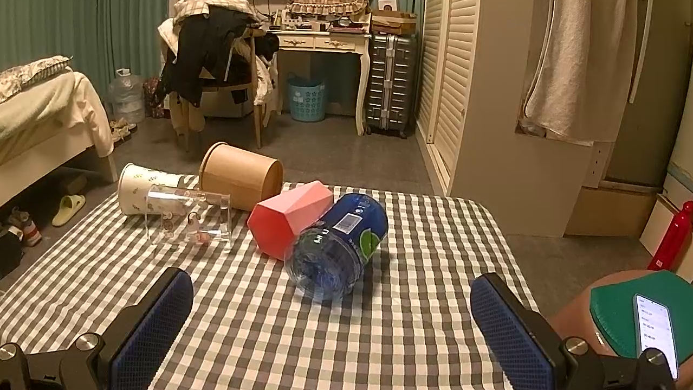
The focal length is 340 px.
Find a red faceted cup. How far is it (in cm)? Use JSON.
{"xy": [287, 221], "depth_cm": 32.5}
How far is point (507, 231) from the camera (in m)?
1.247
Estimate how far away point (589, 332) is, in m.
0.301
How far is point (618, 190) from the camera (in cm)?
111.6
